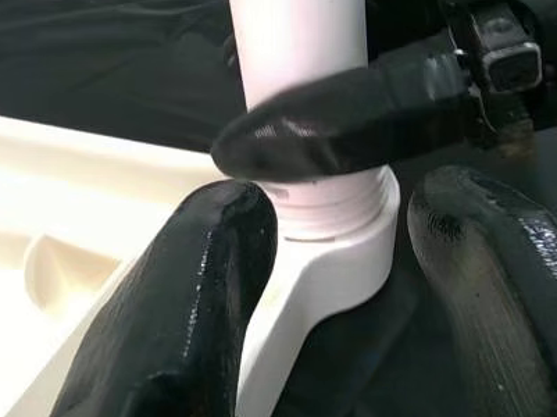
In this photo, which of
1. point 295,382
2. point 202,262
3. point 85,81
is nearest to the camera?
point 202,262

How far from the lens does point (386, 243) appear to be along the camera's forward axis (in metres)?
0.206

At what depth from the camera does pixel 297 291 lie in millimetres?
188

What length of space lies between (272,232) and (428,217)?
2.6 centimetres

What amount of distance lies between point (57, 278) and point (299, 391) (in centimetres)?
10.0

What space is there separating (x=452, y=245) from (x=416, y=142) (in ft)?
0.191

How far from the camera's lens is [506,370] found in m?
0.067

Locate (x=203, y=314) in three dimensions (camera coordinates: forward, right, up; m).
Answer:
(0.066, -0.008, -0.012)

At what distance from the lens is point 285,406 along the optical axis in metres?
0.187

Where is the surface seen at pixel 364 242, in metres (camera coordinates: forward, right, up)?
(0.197, 0.030, -0.011)

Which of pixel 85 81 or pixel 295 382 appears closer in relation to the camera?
pixel 295 382

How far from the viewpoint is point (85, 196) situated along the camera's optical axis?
23.7 centimetres

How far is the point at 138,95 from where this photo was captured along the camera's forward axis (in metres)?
0.334

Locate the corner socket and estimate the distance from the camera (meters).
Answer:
(334, 248), 0.194 meters

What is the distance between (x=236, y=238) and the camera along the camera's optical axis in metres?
0.080

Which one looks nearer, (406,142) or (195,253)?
(195,253)

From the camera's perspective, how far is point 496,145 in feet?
0.449

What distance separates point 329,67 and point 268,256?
0.075 m
